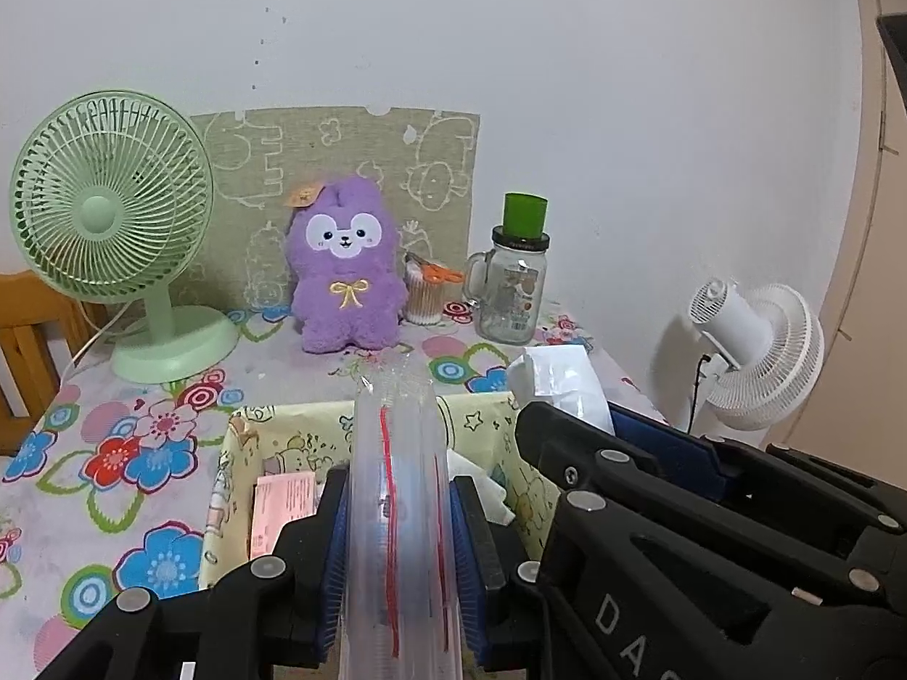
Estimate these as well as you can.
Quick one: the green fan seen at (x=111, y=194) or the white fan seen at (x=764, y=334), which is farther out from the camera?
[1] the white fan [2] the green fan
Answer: 1
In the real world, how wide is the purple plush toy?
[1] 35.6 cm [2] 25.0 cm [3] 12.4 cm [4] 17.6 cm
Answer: 3
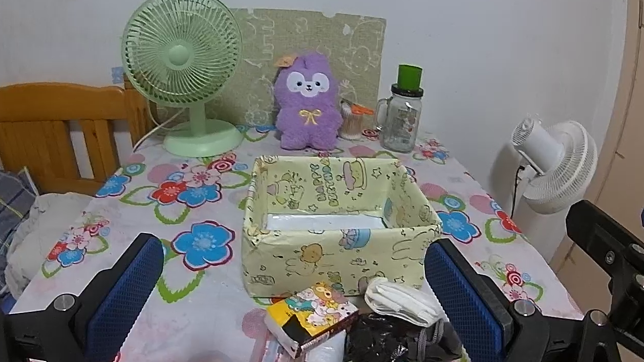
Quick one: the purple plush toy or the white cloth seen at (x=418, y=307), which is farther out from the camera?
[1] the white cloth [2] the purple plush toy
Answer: 2
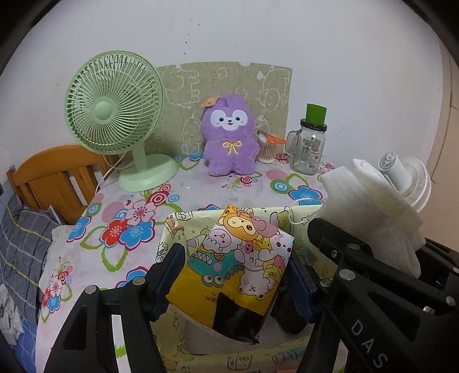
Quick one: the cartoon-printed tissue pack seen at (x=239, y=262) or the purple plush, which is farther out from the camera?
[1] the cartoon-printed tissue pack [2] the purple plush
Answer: 2
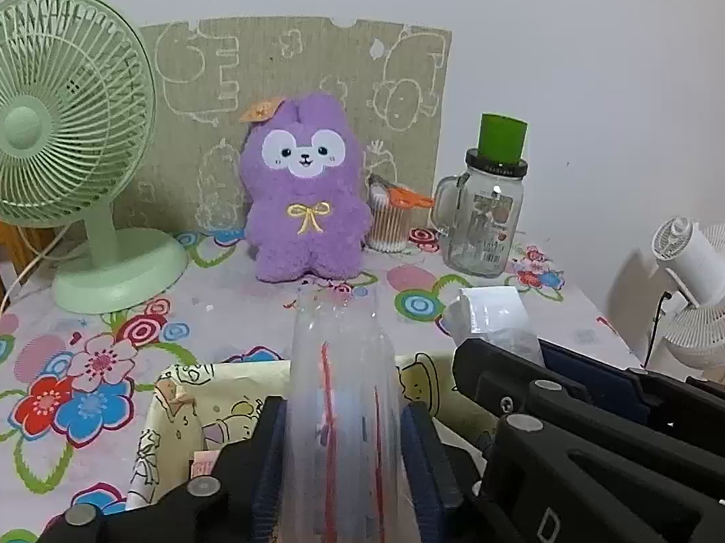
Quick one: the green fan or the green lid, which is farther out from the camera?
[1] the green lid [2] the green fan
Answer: 1
